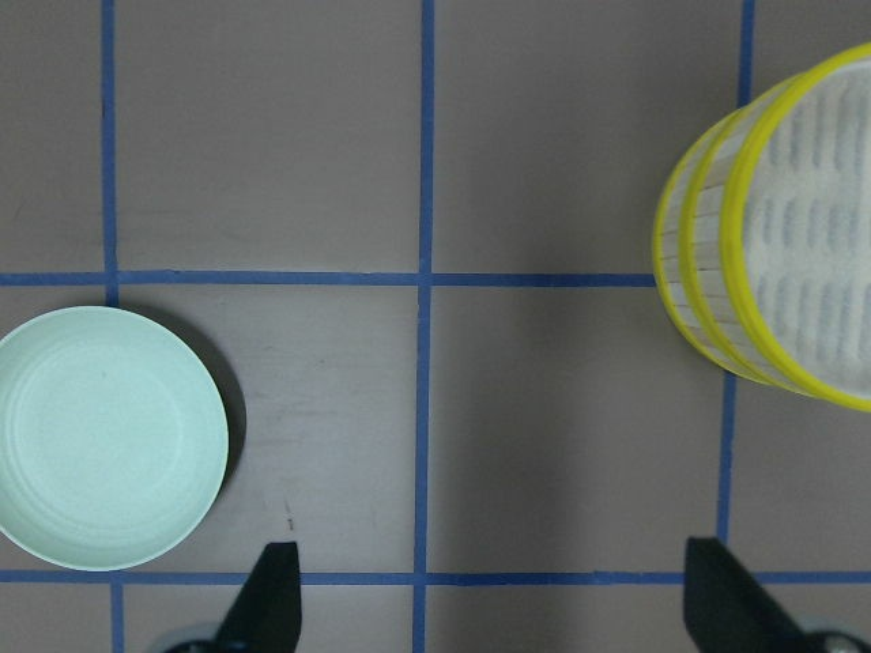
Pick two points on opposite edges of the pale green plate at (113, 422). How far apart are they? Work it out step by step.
Physical size ≈ 19.7 cm
Edges: (113, 309), (113, 567)
Size in pixels = 567 - 309 = 258 px
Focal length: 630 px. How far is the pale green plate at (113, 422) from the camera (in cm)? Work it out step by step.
Depth = focal length * physical size / size in pixels = 630 * 19.7 / 258 = 48.1 cm
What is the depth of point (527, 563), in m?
0.50
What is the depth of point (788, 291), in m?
0.40
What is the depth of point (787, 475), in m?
0.50
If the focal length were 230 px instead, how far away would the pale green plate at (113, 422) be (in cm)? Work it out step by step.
Depth = focal length * physical size / size in pixels = 230 * 19.7 / 258 = 17.6 cm
